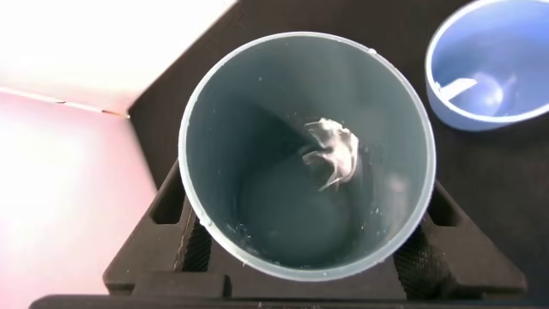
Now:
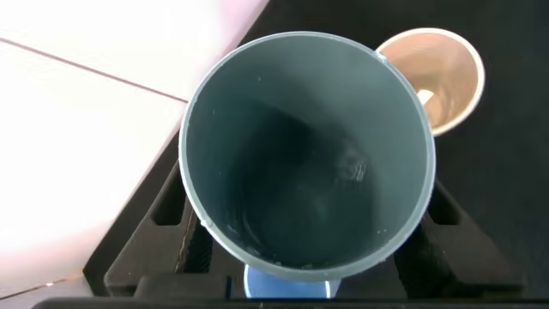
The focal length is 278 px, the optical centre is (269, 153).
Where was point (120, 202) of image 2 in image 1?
[186, 32]
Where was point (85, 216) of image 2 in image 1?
[147, 30]
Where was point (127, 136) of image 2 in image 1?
out of view
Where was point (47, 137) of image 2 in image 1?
out of view
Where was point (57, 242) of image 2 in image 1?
[109, 52]
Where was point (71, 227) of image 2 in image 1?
[129, 37]
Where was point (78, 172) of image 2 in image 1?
out of view
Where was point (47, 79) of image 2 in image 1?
out of view
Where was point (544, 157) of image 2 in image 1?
out of view
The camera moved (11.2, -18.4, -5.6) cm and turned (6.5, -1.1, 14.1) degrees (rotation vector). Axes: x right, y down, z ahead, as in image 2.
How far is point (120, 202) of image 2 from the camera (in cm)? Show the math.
Same point in image 1: (186, 32)
Lens distortion: small
Corrected for the turn = (186, 32) rotated by (-6.5, 1.1, -14.1) degrees = (173, 90)
Disparity in y = 90 - 202 = -112 px
Pixels from centre = 90 - 153 = -63 px
Depth = (focal length * move down - pixels from centre * move ahead) / disparity = (278 * (-18.4) - (-63) * (-5.6)) / (-112) = (-5115.2 - 352.8) / (-112) = -5468 / (-112) = 48.8 cm
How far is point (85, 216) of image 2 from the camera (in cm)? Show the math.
Same point in image 1: (147, 30)
Lens distortion: small
Corrected for the turn = (147, 30) rotated by (-6.5, 1.1, -14.1) degrees = (136, 97)
Disparity in y = 97 - 216 = -119 px
Pixels from centre = 97 - 153 = -56 px
Depth = (focal length * move down - pixels from centre * move ahead) / disparity = (278 * (-18.4) - (-56) * (-5.6)) / (-119) = (-5115.2 - 313.6) / (-119) = -5428.8 / (-119) = 45.6 cm
